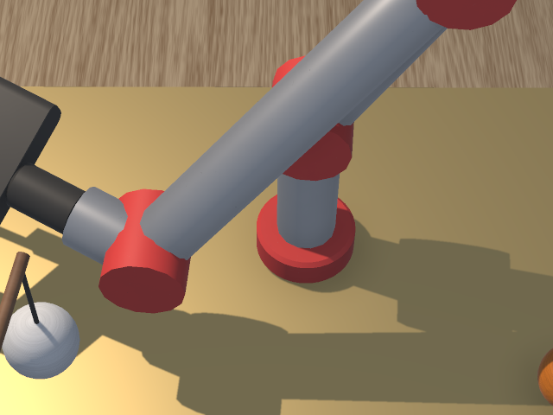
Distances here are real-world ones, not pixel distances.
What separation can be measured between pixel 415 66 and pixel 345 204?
108.0cm

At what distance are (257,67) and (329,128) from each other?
1.291 meters

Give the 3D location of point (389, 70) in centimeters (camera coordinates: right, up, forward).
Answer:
(8.6, 10.5, 92.3)

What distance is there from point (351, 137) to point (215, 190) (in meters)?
0.133

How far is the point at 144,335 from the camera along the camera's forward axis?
115.1 centimetres

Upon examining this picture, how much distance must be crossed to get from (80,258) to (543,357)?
18.07 inches

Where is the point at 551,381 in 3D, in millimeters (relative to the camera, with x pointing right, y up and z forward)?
(245, -155, 1075)

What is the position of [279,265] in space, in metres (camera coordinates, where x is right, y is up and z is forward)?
(0.003, -0.057, 1.171)

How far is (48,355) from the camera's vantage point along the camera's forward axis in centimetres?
86.8

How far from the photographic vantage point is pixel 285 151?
0.961 m

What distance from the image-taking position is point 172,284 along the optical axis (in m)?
1.019

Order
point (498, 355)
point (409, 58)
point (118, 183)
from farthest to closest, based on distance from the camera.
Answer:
1. point (118, 183)
2. point (498, 355)
3. point (409, 58)

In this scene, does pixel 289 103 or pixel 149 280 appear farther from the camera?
pixel 149 280

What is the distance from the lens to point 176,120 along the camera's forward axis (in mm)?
1309

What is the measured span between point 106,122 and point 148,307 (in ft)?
1.049

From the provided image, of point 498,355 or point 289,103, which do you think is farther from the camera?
point 498,355

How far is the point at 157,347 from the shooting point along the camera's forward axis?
3.751ft

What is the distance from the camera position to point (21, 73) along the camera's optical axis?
2215 millimetres

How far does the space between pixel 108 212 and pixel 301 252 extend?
217 millimetres

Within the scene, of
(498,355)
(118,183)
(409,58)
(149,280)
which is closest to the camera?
(409,58)

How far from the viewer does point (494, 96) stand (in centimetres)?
133.4

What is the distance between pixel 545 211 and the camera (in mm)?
1242
